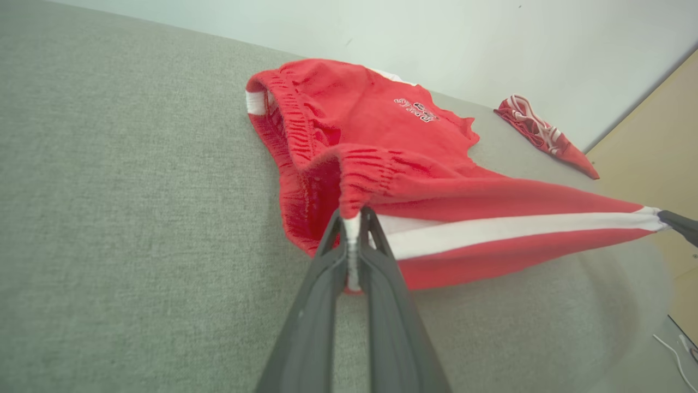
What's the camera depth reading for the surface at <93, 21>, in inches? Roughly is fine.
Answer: Its depth is about 10 inches.
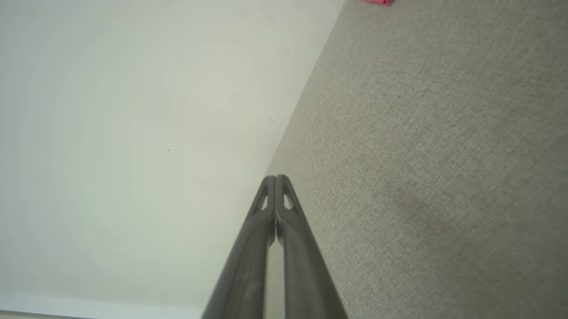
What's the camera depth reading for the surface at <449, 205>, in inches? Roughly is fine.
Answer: Its depth is about 5 inches.
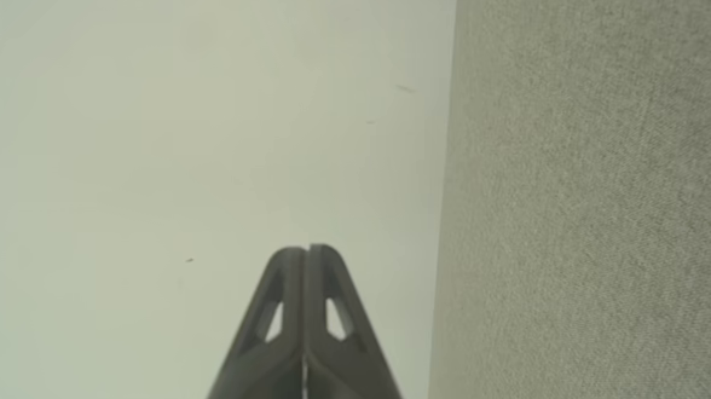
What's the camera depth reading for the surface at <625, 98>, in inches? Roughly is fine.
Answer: Its depth is about 8 inches.
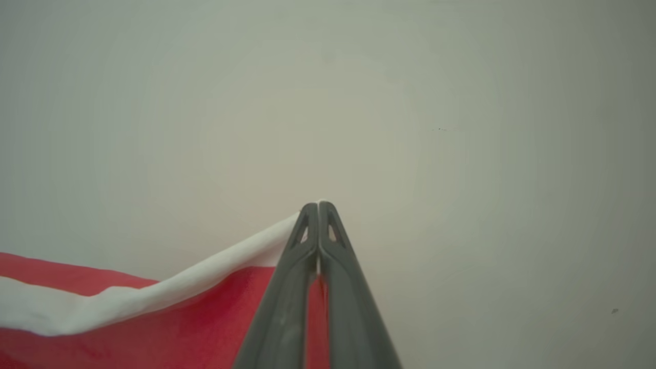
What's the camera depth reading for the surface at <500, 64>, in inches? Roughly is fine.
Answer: Its depth is about 10 inches.
